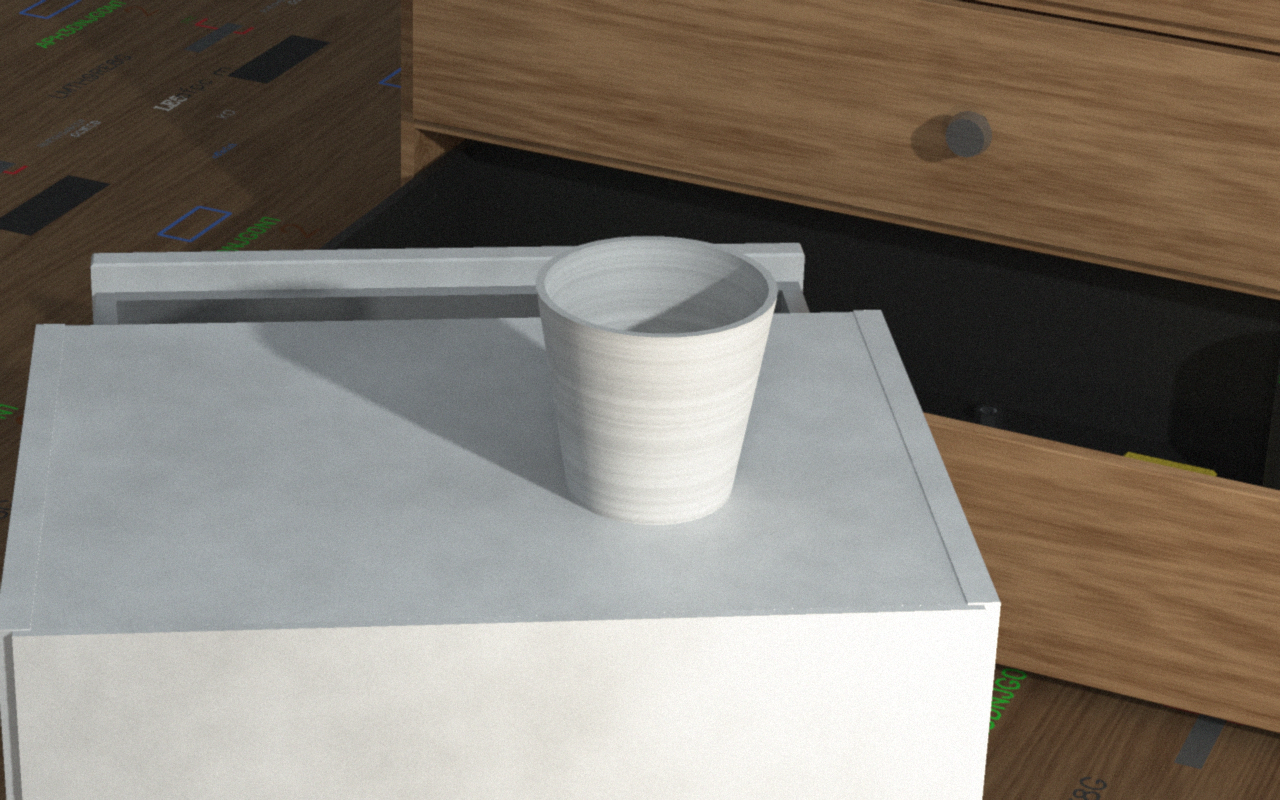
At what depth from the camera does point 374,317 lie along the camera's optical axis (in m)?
1.31

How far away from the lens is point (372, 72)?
262.1cm

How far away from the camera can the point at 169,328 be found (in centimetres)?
121.2

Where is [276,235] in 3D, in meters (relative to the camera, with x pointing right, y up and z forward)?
(-0.261, 0.118, 2.326)

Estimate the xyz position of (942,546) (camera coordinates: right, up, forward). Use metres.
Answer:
(0.101, -0.049, 1.082)

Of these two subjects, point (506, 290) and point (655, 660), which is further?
point (506, 290)

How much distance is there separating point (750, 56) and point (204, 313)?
29.29 inches

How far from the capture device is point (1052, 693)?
1.80 m

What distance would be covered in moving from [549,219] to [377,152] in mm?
338

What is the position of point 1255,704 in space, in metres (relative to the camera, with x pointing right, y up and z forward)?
(0.332, -0.164, 1.750)

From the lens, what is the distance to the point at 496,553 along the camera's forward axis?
106.8cm

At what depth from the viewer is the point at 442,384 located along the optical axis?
117.8 centimetres

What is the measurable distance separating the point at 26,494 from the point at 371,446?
0.12 meters

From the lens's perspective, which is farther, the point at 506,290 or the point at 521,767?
the point at 506,290

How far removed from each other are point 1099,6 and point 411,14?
1.511ft

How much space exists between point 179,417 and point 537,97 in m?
0.93

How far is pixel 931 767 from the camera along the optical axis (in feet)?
3.51

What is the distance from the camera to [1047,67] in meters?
1.90

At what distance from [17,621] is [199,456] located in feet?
0.40

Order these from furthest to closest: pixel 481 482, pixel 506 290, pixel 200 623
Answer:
pixel 506 290, pixel 481 482, pixel 200 623

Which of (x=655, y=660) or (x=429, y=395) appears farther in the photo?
(x=429, y=395)

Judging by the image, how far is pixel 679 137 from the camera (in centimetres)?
202.2

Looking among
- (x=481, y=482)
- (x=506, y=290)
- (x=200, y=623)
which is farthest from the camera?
(x=506, y=290)
